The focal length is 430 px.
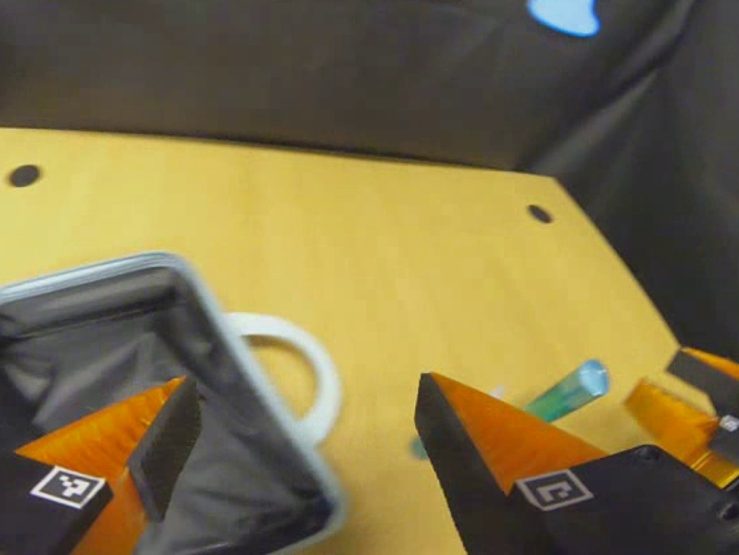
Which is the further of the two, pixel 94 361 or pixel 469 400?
pixel 94 361

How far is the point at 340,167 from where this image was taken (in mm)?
635

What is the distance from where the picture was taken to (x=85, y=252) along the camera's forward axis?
0.385 m

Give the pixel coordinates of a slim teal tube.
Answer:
[567,391]

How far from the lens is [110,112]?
49.6cm

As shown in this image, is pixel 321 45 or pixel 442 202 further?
pixel 442 202

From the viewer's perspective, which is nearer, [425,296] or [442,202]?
[425,296]

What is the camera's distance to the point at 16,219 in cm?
37.4

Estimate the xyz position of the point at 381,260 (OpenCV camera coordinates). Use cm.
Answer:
(1.5, -2.2, 51.4)

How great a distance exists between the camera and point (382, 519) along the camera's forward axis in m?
0.298

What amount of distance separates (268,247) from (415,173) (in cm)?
32.6

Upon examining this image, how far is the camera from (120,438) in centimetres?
9.4

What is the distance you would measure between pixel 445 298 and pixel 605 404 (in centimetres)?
26.0

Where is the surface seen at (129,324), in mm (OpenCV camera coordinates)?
(-208, 55, 330)

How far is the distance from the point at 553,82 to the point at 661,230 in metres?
0.357

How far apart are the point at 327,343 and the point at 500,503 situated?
341 millimetres

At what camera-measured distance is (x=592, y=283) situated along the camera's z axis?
0.601 m

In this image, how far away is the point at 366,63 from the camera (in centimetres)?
51.6
